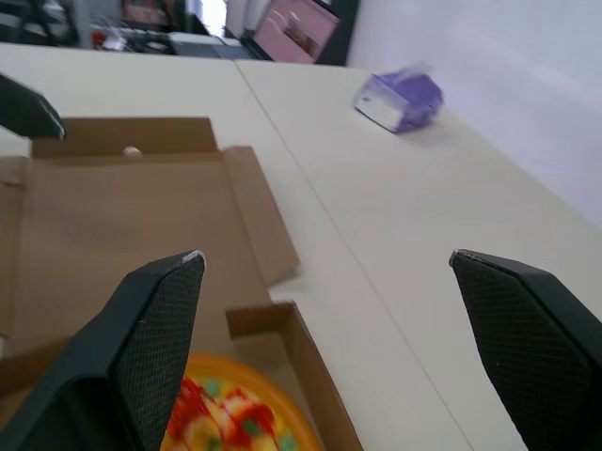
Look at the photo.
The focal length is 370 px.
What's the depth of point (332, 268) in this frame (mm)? around 355 mm
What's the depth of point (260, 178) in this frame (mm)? around 399 mm
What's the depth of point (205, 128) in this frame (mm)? around 412 mm
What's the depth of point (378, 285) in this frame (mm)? around 351 mm
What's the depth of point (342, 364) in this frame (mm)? around 285 mm
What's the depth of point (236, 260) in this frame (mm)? around 330 mm
